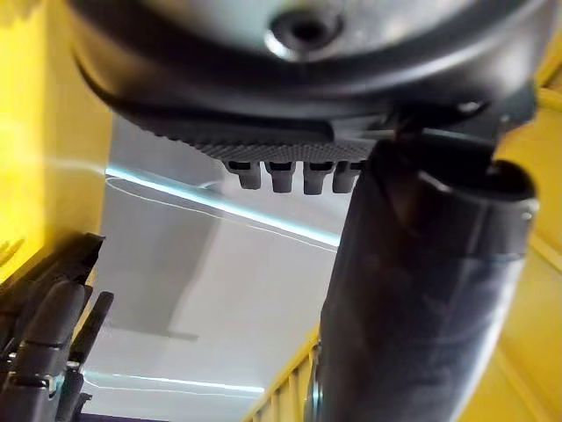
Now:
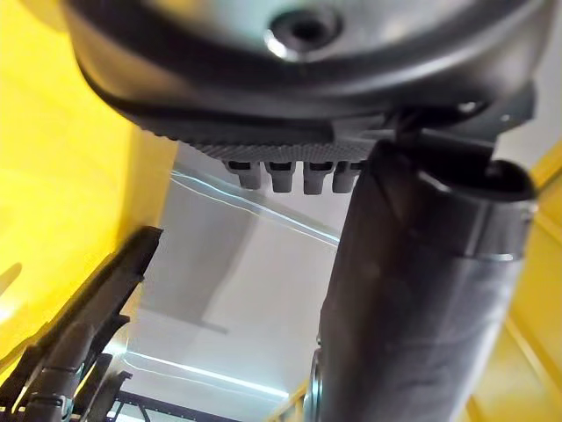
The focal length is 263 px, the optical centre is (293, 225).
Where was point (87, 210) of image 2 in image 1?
out of view
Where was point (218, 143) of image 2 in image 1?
on the gripper
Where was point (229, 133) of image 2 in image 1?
on the gripper
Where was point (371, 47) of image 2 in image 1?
on the gripper
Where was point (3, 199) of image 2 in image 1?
out of view
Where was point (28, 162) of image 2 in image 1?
out of view
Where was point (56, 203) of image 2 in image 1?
out of view
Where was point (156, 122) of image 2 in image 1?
on the gripper
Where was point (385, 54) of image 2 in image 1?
on the gripper
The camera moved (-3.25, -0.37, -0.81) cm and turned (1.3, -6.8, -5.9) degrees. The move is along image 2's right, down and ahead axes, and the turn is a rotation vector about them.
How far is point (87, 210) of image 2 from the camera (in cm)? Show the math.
Same point in image 1: out of view, so can't triangulate
Estimated depth ≈ 20.0 cm
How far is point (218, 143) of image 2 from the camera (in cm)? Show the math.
Same point in image 1: it moves with the camera, so can't triangulate
Estimated depth ≈ 6.8 cm
